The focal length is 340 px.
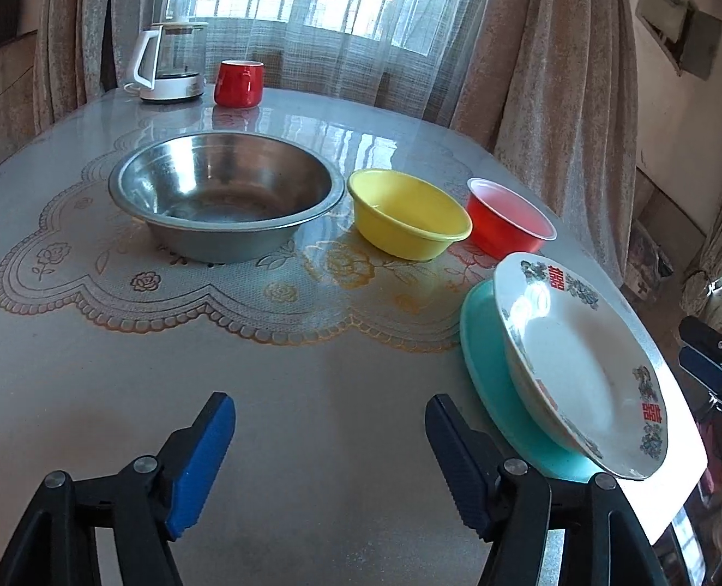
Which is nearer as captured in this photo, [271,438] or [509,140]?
[271,438]

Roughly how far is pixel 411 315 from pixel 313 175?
0.456 feet

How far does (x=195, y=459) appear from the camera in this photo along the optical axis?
71mm

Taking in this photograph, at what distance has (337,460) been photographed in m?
0.147

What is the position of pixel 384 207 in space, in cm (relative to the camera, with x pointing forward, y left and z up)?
(32.6, -2.4, 8.5)

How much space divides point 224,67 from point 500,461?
64.3 cm

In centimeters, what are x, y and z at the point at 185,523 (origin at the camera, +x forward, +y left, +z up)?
(5.6, 4.0, -5.4)

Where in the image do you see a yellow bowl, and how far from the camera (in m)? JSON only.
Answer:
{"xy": [408, 213], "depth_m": 0.332}

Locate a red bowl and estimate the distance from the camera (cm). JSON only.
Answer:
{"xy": [506, 222], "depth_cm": 29.9}

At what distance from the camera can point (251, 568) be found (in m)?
0.098

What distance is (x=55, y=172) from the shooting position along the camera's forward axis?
0.248 meters

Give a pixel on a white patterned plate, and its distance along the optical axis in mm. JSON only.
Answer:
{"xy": [582, 363], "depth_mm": 235}

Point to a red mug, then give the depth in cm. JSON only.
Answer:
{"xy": [239, 83], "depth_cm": 46.8}

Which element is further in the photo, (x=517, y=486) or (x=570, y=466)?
(x=570, y=466)

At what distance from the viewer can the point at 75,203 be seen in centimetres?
22.1

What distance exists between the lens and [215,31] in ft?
2.372

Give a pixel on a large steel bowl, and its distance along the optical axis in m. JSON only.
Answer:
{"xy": [222, 194], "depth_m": 0.267}

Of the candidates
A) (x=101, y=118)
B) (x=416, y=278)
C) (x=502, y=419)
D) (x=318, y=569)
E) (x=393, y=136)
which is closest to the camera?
(x=318, y=569)

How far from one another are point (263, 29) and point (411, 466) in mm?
1168

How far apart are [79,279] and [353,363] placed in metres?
0.195

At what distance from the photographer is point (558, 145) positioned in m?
0.848

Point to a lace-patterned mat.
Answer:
(113, 282)

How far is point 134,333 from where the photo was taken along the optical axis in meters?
0.159
